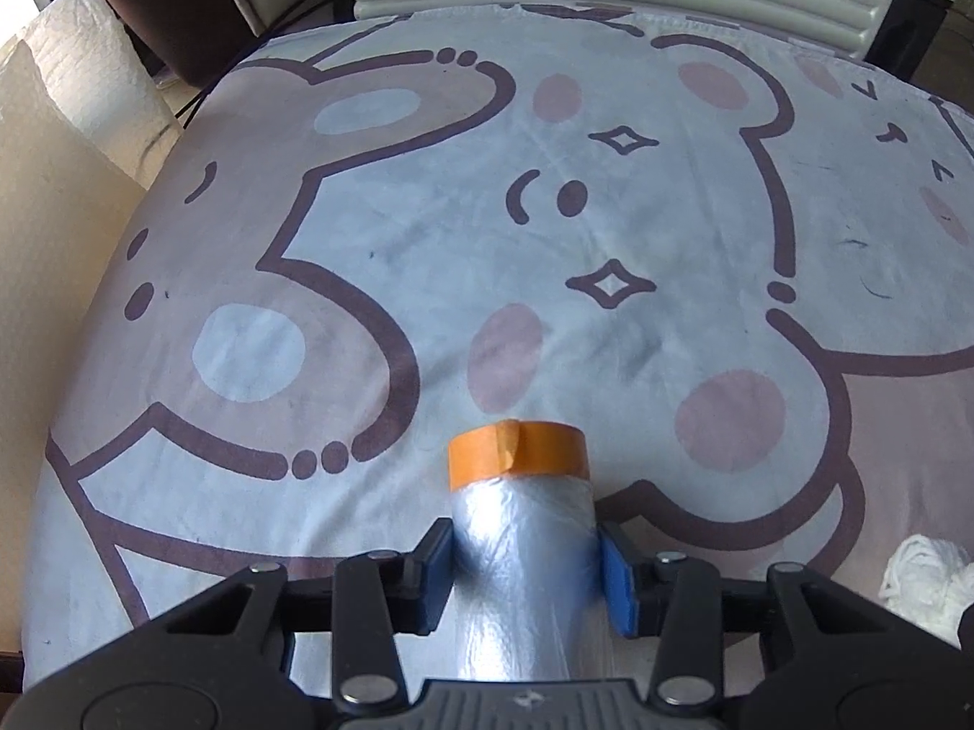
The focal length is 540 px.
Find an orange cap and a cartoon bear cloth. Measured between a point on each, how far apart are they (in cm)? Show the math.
Orange cap: at (511, 446), depth ≈ 13.9 cm
Cartoon bear cloth: at (727, 251), depth ≈ 23.5 cm
Difference across the image ≈ 13.0 cm
Depth difference = 23.5 - 13.9 = 9.6 cm
Distance = sqrt(difference across the image^2 + depth difference^2) = sqrt(13.0^2 + 9.6^2) = 16.2 cm
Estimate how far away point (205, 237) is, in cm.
24.8
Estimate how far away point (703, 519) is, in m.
0.191
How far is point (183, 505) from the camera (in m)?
0.195
